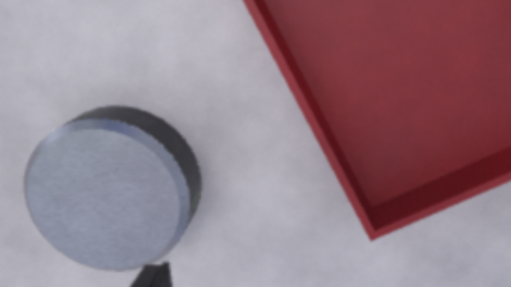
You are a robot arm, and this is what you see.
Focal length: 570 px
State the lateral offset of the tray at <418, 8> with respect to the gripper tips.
0.03 m to the right.
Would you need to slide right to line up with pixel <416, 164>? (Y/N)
Y.
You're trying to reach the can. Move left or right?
Left.
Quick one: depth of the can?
0.28 m.
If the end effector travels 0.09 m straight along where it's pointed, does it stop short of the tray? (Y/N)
Y.
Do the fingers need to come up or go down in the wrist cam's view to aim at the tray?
Up.
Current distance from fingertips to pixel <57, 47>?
0.27 m.
